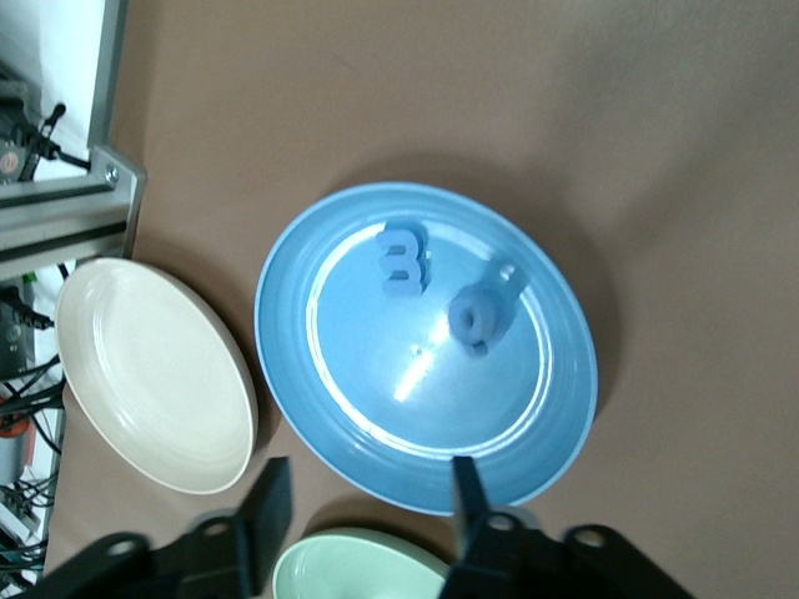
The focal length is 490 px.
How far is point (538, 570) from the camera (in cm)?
10.3
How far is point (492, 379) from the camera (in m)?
0.270
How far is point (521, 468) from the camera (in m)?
0.268
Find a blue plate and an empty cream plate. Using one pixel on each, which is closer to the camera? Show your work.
Blue plate: at (549, 413), depth ≈ 25.4 cm
Empty cream plate: at (151, 376), depth ≈ 39.2 cm
Depths: 25.4 < 39.2
Answer: blue plate
